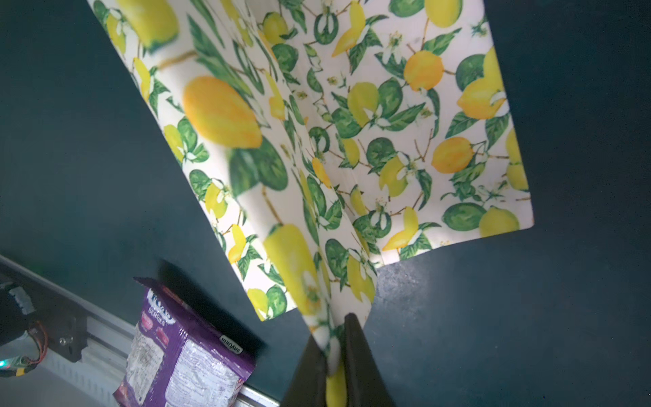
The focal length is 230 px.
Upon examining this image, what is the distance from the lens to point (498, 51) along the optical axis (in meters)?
0.136

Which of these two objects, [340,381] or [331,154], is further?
[331,154]

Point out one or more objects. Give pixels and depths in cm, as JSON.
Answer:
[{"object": "purple snack bag", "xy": [183, 352], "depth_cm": 20.8}]

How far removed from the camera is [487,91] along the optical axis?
13.9 cm

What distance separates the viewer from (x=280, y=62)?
0.540 feet

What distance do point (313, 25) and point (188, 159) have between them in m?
0.142

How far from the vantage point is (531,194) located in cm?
14.4

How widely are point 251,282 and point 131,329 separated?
0.185 metres

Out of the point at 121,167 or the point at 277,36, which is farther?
the point at 121,167

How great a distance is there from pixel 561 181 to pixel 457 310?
103mm

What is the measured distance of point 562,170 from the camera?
0.454 feet

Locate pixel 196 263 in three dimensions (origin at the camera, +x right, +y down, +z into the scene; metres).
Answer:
(-0.134, 0.060, 0.223)

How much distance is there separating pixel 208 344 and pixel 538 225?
26.9 centimetres

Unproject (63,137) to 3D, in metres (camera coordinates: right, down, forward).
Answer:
(-0.288, -0.060, 0.244)

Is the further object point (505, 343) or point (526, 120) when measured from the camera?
point (505, 343)

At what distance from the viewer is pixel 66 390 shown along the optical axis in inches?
12.49

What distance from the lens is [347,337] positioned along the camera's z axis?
78 mm

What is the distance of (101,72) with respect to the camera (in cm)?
21.7
